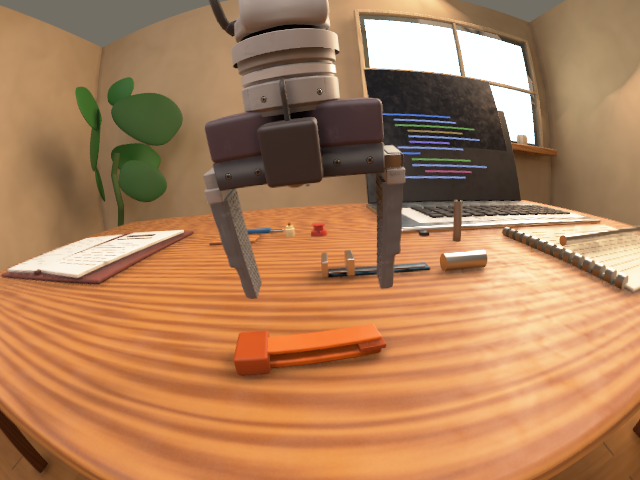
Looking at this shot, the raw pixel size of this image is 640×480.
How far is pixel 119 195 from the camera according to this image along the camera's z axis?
1.55 metres

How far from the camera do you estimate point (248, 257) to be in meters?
0.22

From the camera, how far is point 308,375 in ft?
0.68

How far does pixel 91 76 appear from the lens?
1.70 meters

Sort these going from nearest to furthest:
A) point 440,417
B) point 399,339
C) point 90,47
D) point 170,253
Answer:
1. point 440,417
2. point 399,339
3. point 170,253
4. point 90,47

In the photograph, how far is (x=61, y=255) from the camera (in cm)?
57.9

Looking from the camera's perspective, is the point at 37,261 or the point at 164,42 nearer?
the point at 37,261

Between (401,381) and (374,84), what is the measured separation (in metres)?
1.41

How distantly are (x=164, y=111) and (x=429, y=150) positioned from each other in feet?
5.92

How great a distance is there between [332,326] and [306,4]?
0.935 ft

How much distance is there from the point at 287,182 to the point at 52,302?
538mm

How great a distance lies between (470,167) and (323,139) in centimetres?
134.4

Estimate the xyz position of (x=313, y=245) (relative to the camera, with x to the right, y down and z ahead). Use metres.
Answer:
(-0.015, 0.013, 0.624)

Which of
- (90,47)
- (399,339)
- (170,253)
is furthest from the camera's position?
(90,47)

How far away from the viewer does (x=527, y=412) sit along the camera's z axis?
124 mm

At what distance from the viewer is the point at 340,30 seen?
1.77 m

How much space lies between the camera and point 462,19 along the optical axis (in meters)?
1.68

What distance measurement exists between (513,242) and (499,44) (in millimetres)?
2532

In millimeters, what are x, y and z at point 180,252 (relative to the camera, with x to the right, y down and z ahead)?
(-361, 32, 632)

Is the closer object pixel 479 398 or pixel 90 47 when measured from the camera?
pixel 479 398

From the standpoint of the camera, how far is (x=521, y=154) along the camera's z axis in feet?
6.50

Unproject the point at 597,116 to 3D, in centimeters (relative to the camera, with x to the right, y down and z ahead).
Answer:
(235.7, -104.9, 122.0)
